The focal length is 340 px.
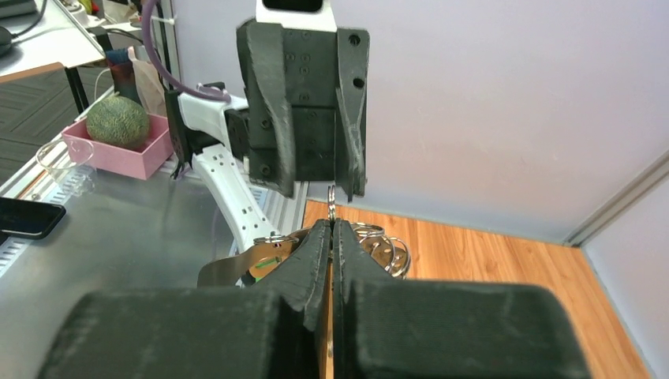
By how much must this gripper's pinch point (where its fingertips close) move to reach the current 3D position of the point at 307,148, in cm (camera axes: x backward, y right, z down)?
(-8.0, -1.0, -4.5)

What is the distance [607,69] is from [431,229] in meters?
0.451

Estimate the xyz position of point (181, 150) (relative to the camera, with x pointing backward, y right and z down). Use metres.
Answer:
(-0.545, -0.243, -0.060)

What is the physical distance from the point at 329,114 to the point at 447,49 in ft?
1.513

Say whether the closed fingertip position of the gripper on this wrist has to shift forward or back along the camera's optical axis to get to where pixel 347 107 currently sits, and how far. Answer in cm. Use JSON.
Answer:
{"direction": "forward", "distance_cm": 4.0}

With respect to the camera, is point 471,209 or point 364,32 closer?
point 364,32

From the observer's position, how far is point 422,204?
2.794 feet

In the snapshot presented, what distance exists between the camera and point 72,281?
0.563 m

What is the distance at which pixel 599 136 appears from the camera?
0.689 m

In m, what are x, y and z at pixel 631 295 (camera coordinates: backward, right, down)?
(-0.739, 0.662, 0.238)

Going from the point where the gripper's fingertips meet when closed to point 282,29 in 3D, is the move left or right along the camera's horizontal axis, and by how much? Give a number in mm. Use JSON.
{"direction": "left", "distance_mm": 24}

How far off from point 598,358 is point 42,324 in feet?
3.214

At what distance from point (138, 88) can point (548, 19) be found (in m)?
0.858

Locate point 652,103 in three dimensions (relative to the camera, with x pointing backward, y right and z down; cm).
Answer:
(-63.3, 60.5, -15.9)

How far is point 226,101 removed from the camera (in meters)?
0.420

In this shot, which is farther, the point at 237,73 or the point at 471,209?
the point at 471,209

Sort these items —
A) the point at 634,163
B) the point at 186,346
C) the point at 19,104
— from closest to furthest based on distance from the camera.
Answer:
1. the point at 186,346
2. the point at 634,163
3. the point at 19,104

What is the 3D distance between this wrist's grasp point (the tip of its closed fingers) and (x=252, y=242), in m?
0.380

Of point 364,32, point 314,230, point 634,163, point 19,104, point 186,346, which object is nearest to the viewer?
point 186,346

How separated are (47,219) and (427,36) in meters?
0.758

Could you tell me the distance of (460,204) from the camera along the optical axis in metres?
0.840

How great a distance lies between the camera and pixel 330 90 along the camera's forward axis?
225mm

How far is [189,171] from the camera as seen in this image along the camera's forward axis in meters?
0.784

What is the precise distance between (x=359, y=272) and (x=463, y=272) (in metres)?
0.724

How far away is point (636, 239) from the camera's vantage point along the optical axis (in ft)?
2.470

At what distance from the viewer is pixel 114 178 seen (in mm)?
727
